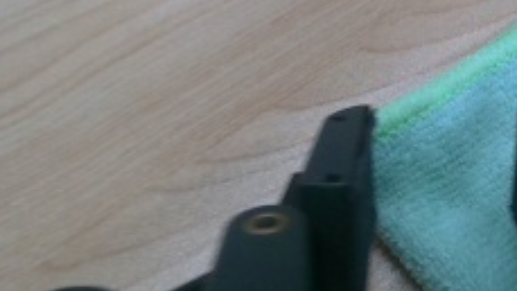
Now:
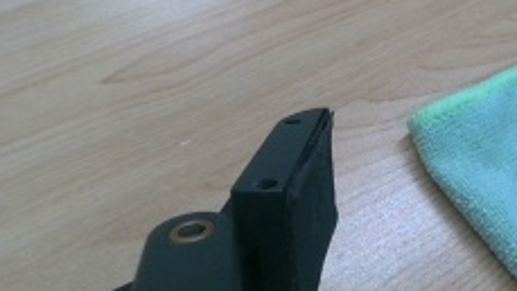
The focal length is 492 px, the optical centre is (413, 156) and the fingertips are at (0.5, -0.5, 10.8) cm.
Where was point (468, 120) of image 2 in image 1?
[421, 139]
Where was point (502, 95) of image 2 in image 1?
[474, 92]
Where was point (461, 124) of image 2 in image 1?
[411, 145]
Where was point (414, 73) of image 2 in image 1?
[354, 60]
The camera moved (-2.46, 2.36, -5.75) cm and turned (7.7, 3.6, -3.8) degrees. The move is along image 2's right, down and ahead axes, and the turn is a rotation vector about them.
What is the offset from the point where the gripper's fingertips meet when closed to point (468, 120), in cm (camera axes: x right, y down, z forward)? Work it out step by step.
Same point in image 1: (421, 139)
Lens distortion: small
Without the rotation = (421, 139) rotated by (-7.7, -3.6, 3.8) degrees = (389, 205)
Parallax in y = 205 - 120 = 85 px
Pixels from centre = 205 - 156 = 49 px
Depth = (focal length * move down - pixels from centre * move ahead) / parallax = (492 * 2.36 - 49 * (-5.75)) / 85 = (1161.12 - (-281.75)) / 85 = 1442.87 / 85 = 17.0 cm
Right of the camera = (x - centre x) * depth / focal length = (468 - 413) * 17.0 / 492 = 1.9 cm
Down from the camera = (y - centre y) * depth / focal length = (120 - 156) * 17.0 / 492 = -1.2 cm
From the fingertips = (right, down, depth) - fingertips = (1.9, -1.2, 17.0) - (0.5, -0.5, 10.8) = (1.4, -0.7, 6.2) cm
Is that point where the fingertips would close? no
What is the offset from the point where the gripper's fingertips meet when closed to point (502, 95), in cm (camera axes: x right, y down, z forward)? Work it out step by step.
Same point in image 1: (474, 92)
Lens distortion: small
Without the rotation = (474, 92) rotated by (-7.7, -3.6, 3.8) degrees = (444, 162)
Parallax in y = 162 - 95 = 67 px
Pixels from centre = 162 - 156 = 6 px
Depth = (focal length * move down - pixels from centre * move ahead) / parallax = (492 * 2.36 - 6 * (-5.75)) / 67 = (1161.12 - (-34.5)) / 67 = 1195.62 / 67 = 17.8 cm
Right of the camera = (x - centre x) * depth / focal length = (502 - 413) * 17.8 / 492 = 3.2 cm
Down from the camera = (y - centre y) * depth / focal length = (95 - 156) * 17.8 / 492 = -2.2 cm
From the fingertips = (right, down, depth) - fingertips = (3.2, -2.2, 17.8) - (0.5, -0.5, 10.8) = (2.7, -1.7, 7.0) cm
Is that point where the fingertips would close? no
